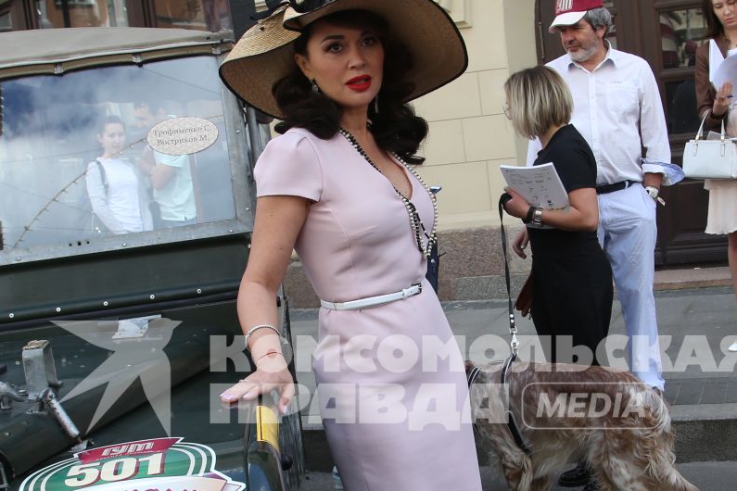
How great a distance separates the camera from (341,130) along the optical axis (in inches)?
128

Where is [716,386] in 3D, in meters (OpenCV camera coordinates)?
(1.82, 0.74, 6.75)

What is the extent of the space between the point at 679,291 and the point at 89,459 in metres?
7.82

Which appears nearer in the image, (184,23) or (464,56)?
(464,56)

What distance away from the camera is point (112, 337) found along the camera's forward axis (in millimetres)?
3512

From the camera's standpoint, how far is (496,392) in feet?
16.7

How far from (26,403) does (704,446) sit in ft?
13.9

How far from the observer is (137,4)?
12.3 meters

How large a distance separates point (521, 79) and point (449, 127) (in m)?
5.16

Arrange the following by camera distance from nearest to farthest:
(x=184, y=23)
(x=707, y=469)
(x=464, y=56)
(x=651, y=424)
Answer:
1. (x=464, y=56)
2. (x=651, y=424)
3. (x=707, y=469)
4. (x=184, y=23)

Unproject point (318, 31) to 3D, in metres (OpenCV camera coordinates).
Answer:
(-0.12, -0.52, 3.27)

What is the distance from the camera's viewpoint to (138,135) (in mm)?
3889

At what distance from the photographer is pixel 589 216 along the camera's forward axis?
5246 millimetres

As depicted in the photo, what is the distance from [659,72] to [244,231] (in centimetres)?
740

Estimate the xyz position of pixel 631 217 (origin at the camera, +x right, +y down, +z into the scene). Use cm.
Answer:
(124, -13, 612)

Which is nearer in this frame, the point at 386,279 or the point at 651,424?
the point at 386,279

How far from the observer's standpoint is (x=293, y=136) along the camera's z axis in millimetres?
3133

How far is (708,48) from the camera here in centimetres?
804

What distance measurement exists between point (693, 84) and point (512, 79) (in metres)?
5.19

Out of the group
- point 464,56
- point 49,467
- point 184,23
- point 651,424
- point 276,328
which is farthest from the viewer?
point 184,23

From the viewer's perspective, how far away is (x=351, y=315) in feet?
10.4

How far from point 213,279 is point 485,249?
22.4 feet

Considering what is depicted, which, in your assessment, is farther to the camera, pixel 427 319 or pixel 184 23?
pixel 184 23
